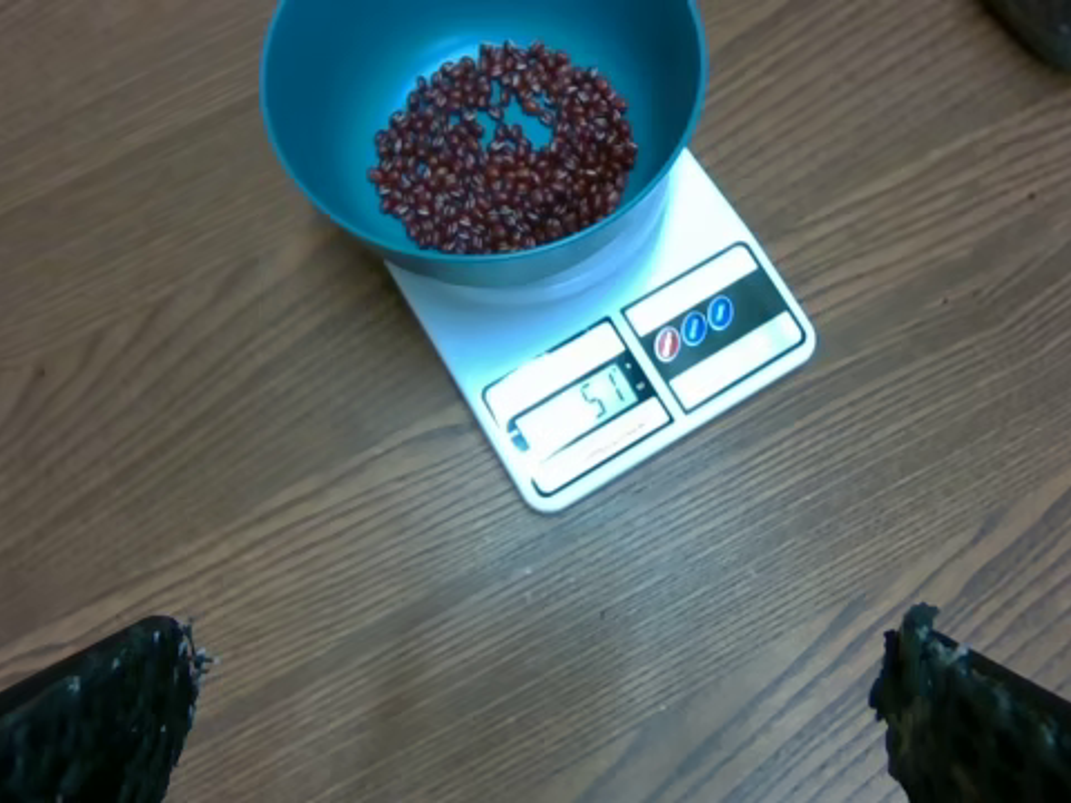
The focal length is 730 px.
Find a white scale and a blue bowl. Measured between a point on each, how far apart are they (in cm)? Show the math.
White scale: pixel (601, 358), depth: about 32.5 cm
Blue bowl: pixel (349, 54), depth: about 31.1 cm
Difference across the image: about 17.0 cm
Depth difference = 32.5 - 31.1 = 1.4 cm
Straight-line distance = sqrt(difference across the image^2 + depth difference^2) = sqrt(17.0^2 + 1.4^2) = 17.1 cm
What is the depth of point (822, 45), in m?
0.389
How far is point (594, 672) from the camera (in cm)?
30.9
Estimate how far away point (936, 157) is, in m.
0.369
